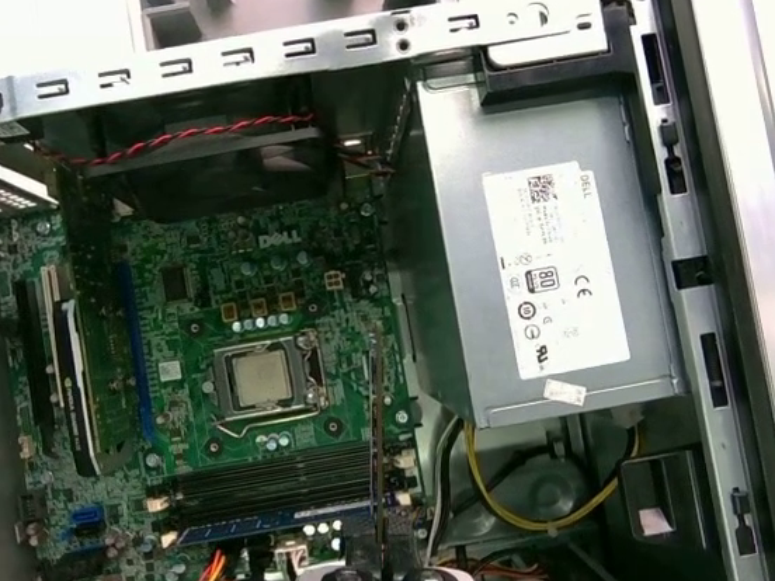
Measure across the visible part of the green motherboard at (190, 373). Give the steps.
Physical size: about 24.3 cm
Edge pixels: (12, 391), (401, 353)
Size in the image = sqrt((401 - 12)^2 + (391 - 353)^2) = 391 px
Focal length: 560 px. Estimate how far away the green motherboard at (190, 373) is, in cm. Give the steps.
Depth = focal length * physical size / size in the image = 560 * 24.3 / 391 = 34.8 cm
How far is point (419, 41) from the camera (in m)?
0.20
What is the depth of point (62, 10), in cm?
36.7
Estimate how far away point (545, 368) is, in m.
0.21
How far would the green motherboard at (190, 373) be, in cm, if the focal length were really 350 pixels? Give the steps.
Depth = focal length * physical size / size in the image = 350 * 24.3 / 391 = 21.8 cm
